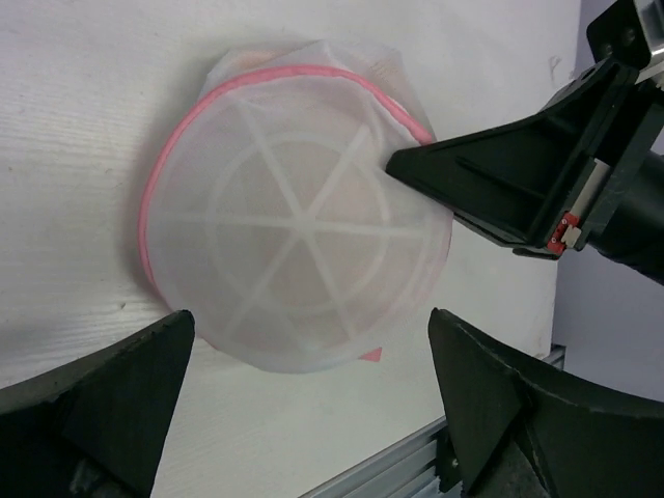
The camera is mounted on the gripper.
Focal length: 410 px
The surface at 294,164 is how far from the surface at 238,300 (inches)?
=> approx. 3.0 inches
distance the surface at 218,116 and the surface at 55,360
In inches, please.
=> approx. 5.5 inches
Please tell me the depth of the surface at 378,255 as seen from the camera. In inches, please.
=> approx. 8.5 inches
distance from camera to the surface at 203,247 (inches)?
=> approx. 8.0 inches
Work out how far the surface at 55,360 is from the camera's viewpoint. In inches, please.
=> approx. 7.4 inches
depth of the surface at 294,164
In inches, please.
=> approx. 8.0 inches
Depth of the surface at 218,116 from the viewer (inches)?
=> approx. 7.9 inches
